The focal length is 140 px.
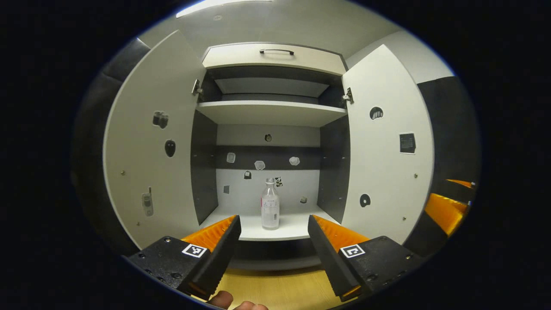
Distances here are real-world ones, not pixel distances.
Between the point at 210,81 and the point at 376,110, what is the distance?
0.531m

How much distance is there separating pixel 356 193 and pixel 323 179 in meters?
0.258

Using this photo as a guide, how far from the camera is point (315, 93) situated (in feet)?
1.814

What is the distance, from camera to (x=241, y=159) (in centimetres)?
59.7

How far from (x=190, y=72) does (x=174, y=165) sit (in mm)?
266

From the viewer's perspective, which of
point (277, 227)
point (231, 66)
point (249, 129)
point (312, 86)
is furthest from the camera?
point (249, 129)

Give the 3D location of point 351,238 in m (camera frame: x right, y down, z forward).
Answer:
(0.065, 0.078, 0.084)

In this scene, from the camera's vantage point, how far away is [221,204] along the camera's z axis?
589mm

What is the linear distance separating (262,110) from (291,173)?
0.340 m

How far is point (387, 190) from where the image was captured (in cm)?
21.0

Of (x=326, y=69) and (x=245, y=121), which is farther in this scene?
(x=245, y=121)

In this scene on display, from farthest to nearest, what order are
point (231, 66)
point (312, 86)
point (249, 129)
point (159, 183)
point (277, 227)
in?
1. point (249, 129)
2. point (312, 86)
3. point (277, 227)
4. point (231, 66)
5. point (159, 183)

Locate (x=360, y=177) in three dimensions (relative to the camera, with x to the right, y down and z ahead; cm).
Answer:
(22.6, 6.0, 30.9)

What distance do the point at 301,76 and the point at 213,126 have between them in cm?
41.8

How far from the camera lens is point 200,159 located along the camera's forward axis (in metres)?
0.420

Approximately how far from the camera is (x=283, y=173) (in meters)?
0.607

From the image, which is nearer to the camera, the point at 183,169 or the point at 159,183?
the point at 159,183

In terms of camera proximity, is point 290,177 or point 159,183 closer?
point 159,183

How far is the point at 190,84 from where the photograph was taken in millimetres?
261

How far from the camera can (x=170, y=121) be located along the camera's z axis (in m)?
0.216

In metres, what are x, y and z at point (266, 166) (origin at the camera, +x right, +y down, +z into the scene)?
(-0.038, 0.048, 0.603)

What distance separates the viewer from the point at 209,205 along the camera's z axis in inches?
18.82

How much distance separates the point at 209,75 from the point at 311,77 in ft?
1.191
